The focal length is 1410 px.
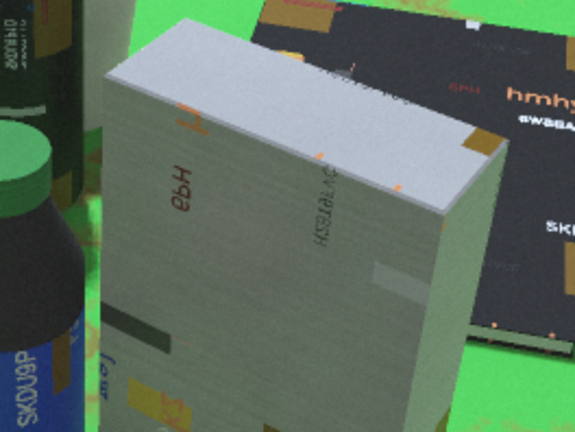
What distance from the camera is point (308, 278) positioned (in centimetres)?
35.6

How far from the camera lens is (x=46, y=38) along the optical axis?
1.777 ft

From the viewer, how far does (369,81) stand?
693 mm

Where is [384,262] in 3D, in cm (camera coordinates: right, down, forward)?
(2.3, 1.1, 34.0)

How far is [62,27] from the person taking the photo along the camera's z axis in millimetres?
544

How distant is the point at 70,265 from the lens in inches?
16.57

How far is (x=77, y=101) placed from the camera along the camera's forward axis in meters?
0.575

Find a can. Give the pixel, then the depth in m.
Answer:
(20, 18), 0.532 m

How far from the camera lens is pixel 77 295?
42.6cm

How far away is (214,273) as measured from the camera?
373 mm
